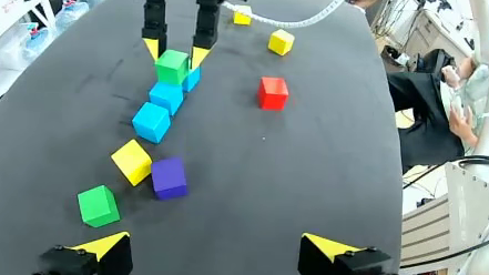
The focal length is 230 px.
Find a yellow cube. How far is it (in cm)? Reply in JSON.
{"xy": [133, 162], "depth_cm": 21.9}
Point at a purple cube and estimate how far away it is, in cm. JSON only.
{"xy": [167, 171], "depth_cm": 21.7}
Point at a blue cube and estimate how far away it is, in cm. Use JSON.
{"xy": [151, 121], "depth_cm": 24.3}
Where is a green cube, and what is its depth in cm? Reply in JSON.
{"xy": [97, 202], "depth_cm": 19.7}
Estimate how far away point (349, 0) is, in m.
1.47
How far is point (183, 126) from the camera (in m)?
0.28
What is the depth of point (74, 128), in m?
0.27
